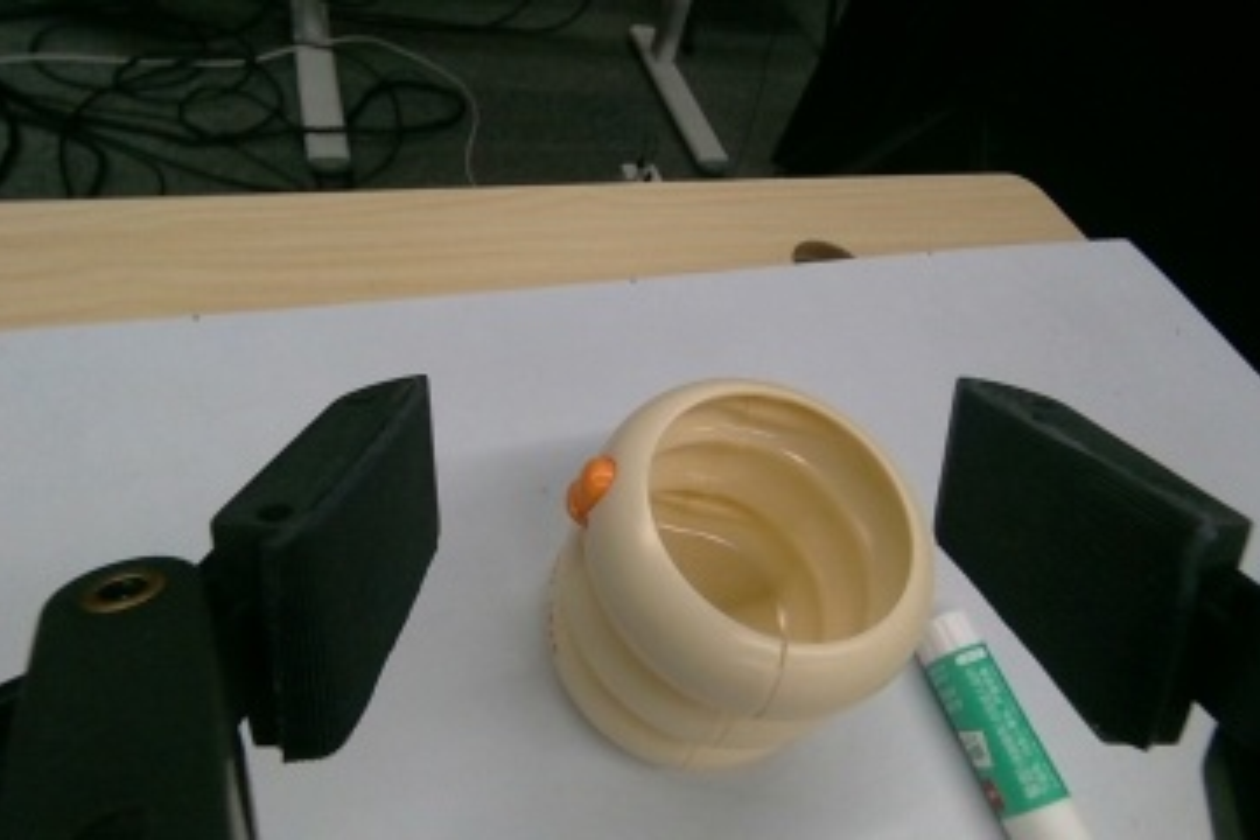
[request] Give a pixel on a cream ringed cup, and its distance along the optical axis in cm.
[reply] (740, 568), 28.4 cm
